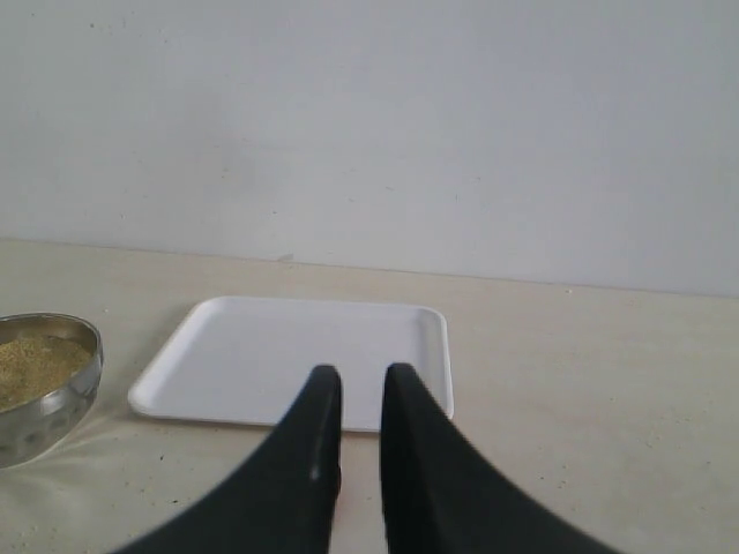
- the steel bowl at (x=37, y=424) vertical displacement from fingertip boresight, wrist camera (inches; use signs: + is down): 6.4
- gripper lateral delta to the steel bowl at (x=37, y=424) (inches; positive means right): -8.3
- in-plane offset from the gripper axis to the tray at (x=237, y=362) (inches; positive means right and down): -4.5, 7.9
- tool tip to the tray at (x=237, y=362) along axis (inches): 13.8
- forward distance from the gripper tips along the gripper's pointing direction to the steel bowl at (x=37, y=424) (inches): 8.3
